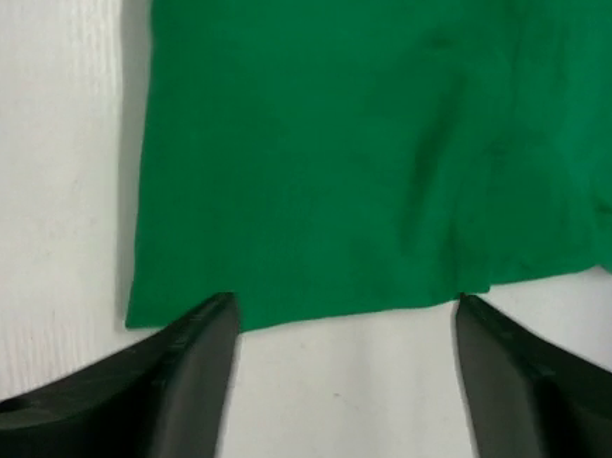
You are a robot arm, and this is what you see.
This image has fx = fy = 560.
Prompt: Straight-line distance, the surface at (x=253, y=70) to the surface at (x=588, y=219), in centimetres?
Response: 25.7 cm

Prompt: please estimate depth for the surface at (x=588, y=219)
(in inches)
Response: 14.2 in

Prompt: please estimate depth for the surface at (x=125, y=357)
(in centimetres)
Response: 9.9 cm

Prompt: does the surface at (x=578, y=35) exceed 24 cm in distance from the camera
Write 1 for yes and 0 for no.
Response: 1

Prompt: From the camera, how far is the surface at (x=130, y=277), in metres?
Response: 0.213 m

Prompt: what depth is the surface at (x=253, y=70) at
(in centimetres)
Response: 22.3 cm

